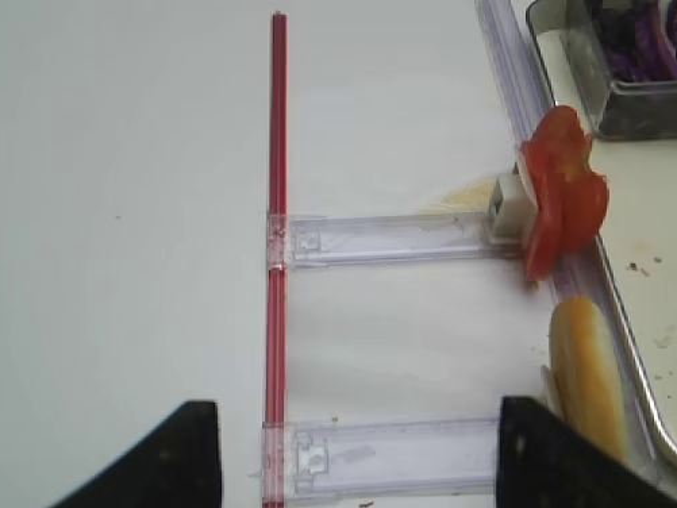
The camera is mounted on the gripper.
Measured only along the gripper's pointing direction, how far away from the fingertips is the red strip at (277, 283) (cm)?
About 26.2cm, forward only.

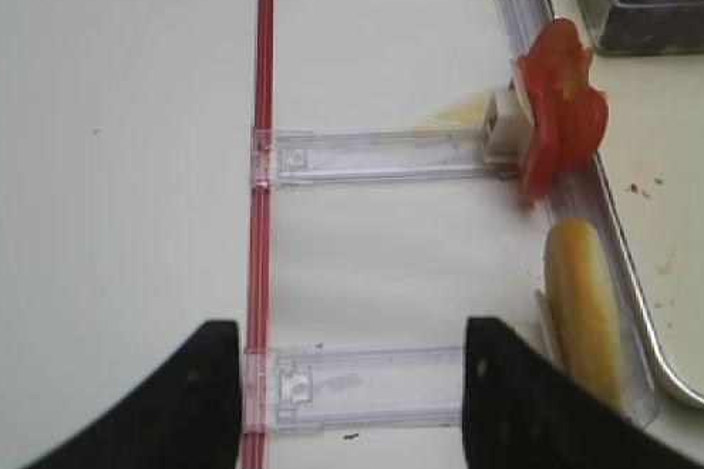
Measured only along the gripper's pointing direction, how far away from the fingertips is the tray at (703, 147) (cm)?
About 29.0cm, forward only.

